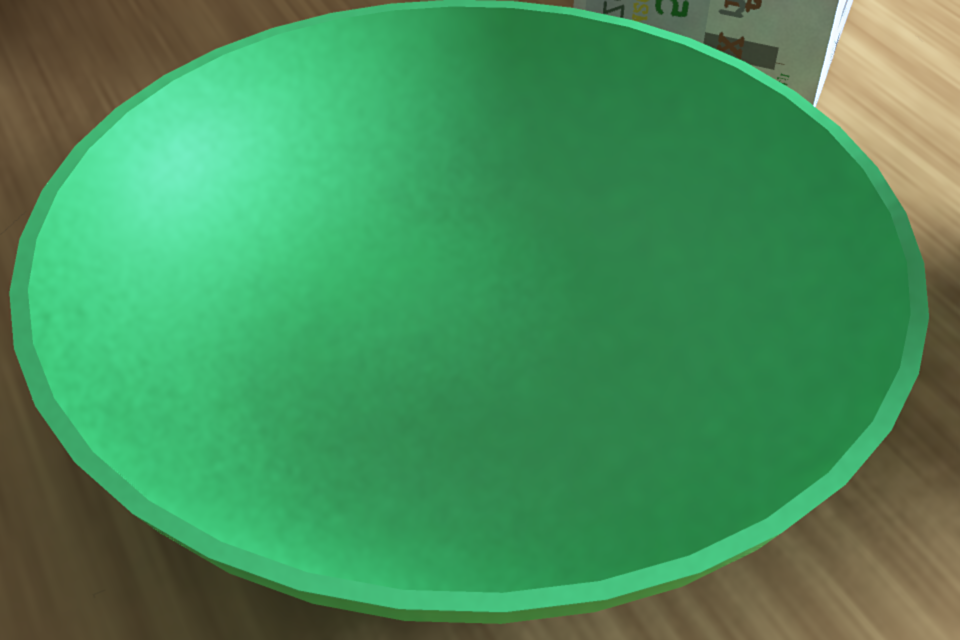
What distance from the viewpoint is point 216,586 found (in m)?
0.207

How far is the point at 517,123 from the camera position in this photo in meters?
0.277

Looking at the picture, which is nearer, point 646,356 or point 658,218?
point 646,356

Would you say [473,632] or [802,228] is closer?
[473,632]

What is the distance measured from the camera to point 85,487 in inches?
8.74

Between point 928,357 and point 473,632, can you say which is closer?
point 473,632

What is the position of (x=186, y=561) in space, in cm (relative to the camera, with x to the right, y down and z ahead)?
(-5.1, 4.2, 21.1)

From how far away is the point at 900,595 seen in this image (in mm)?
207

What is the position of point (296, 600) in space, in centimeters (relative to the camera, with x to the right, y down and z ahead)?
(-3.1, 4.8, 20.5)

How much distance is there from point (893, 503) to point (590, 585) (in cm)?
8.4

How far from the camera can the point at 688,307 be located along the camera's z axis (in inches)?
9.83

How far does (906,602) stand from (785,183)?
88 millimetres

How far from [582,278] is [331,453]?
2.73 inches

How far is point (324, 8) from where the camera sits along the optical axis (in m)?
0.345

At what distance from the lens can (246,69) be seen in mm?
261

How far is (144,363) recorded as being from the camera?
22.3cm

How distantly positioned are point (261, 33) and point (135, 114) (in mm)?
36
